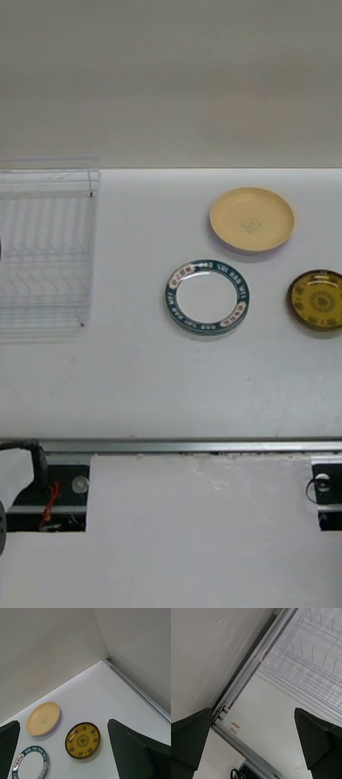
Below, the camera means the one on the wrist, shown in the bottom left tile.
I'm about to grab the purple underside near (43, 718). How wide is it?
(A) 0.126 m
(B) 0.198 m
B
